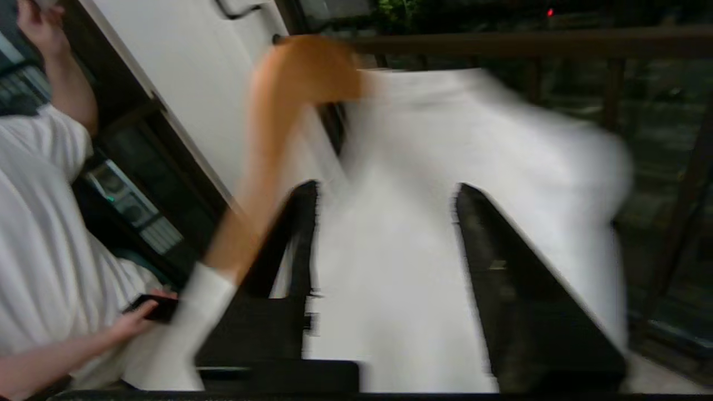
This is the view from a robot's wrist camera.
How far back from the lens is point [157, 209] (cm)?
About 133.6 cm
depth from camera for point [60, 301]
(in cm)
About 80.1 cm
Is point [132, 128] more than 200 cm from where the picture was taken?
No
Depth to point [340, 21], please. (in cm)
About 102.0 cm
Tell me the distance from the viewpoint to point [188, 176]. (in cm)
About 134.4 cm
